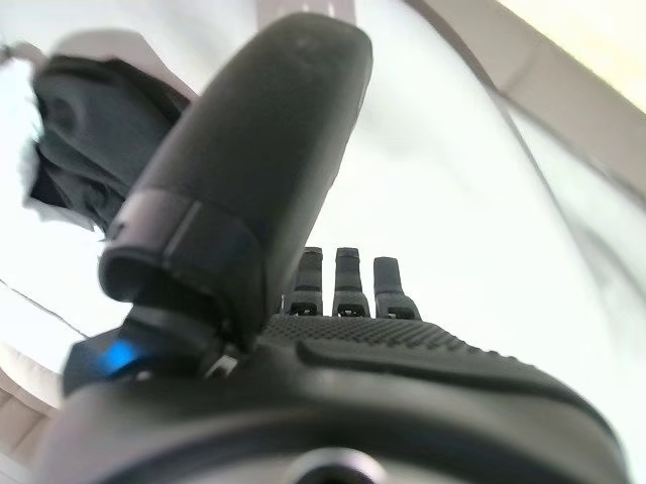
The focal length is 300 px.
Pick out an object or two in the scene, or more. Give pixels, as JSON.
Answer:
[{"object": "dark garment", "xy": [86, 141]}]

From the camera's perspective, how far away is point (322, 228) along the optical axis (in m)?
0.328

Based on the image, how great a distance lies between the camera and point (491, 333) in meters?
0.329

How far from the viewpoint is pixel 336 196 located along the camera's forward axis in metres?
0.316
